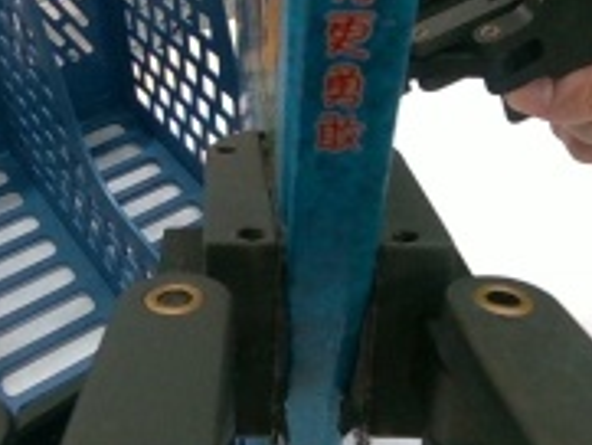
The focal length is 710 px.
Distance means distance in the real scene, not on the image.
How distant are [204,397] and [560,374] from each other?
1.29 inches

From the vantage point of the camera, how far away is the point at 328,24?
0.210 ft

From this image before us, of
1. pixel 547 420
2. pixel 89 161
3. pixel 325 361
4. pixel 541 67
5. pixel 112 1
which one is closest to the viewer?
pixel 547 420

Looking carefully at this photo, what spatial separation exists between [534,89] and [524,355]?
0.527ft

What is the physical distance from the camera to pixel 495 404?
0.215 feet

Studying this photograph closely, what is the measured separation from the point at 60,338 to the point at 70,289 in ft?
0.10

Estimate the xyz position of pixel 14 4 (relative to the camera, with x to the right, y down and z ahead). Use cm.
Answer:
(-12.1, -9.3, 29.4)

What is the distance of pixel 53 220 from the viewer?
1.334 feet

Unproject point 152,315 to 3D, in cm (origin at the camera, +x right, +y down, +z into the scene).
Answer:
(-1.5, 1.0, 7.3)

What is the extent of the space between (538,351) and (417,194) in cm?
3.3

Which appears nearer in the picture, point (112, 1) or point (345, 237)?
point (345, 237)

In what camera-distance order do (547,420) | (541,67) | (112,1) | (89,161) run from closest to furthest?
(547,420) < (541,67) < (89,161) < (112,1)

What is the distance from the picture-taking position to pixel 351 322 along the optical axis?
87 millimetres

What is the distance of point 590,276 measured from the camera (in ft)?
1.29

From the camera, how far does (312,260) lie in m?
0.08

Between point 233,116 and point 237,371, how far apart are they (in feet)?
0.91

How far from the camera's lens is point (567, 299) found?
38.3 centimetres

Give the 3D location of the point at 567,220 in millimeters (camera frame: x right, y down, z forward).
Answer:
(158, -1, 425)

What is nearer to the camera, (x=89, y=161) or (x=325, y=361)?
(x=325, y=361)

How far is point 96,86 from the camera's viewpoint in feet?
1.50

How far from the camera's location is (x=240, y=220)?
87mm

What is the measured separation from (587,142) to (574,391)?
213 millimetres

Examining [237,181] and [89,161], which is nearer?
[237,181]
